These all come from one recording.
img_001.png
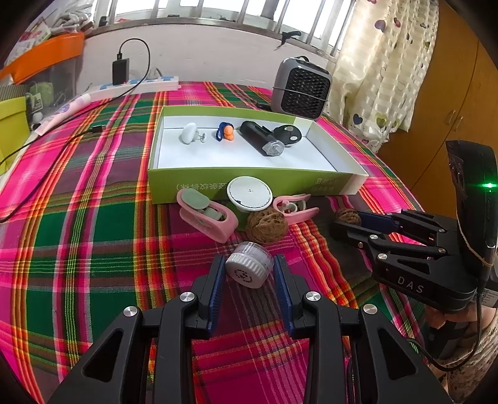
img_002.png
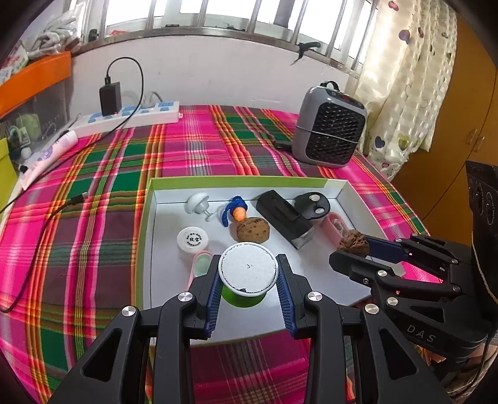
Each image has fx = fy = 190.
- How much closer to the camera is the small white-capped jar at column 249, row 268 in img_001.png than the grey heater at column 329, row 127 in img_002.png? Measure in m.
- 0.144 m
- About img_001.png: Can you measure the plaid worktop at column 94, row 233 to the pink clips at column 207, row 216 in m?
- 0.098 m
